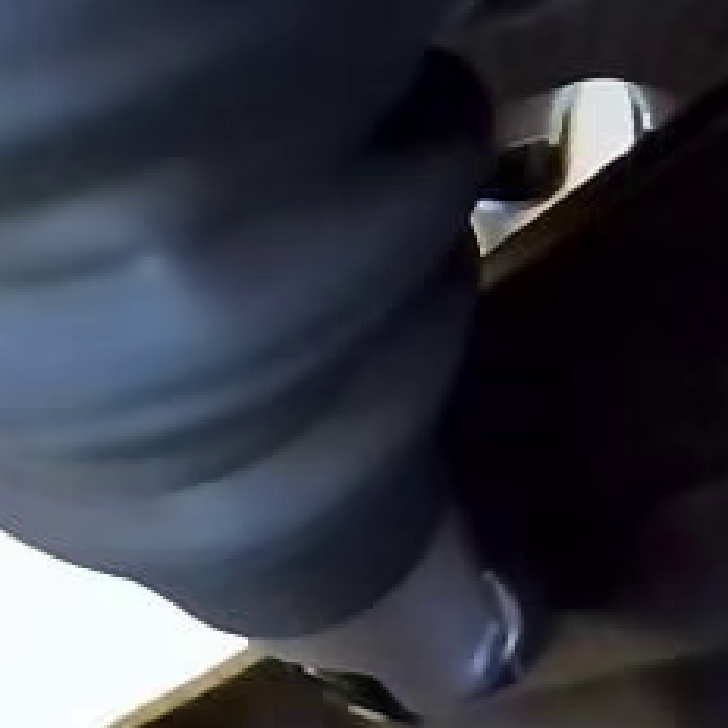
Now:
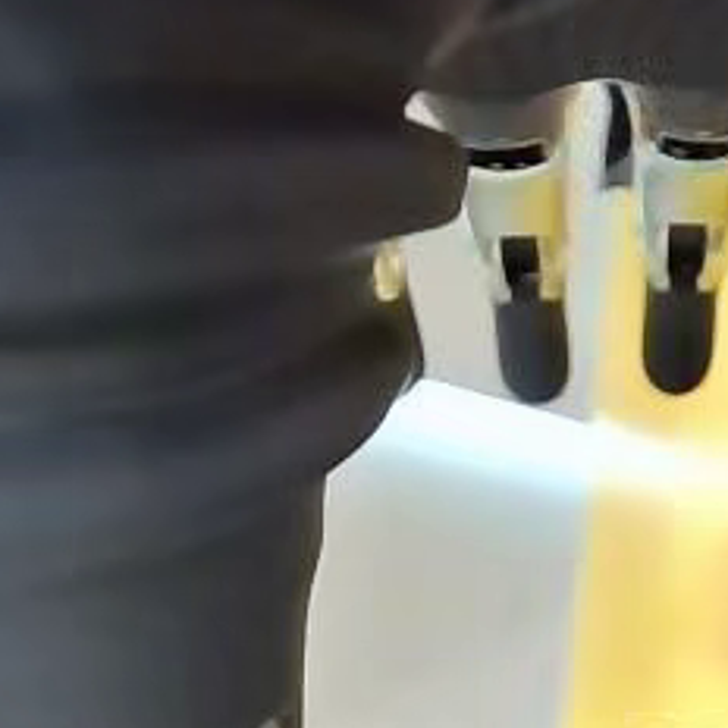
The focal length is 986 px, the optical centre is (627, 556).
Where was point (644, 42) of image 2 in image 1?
on the gripper
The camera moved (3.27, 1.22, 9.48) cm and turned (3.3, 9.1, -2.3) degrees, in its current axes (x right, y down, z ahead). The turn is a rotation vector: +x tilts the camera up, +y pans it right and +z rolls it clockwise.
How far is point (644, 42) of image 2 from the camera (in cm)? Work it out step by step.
In image 1: it moves with the camera, so can't triangulate
Depth by eye ≈ 8.5 cm
